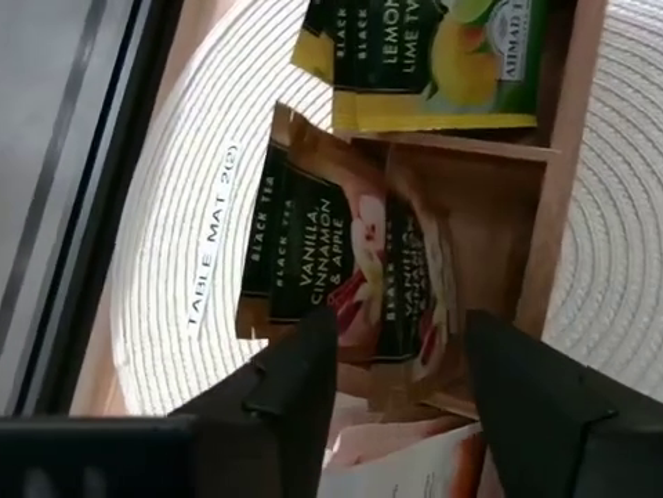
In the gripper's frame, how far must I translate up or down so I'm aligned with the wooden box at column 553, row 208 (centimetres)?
up by 2.4 cm

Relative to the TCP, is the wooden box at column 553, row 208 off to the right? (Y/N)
Y

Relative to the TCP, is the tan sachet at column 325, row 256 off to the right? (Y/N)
N

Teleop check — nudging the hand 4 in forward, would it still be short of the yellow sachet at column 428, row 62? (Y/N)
N

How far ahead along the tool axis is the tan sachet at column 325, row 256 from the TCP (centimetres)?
2.3 cm

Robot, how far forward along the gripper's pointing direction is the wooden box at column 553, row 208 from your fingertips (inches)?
1.1 in

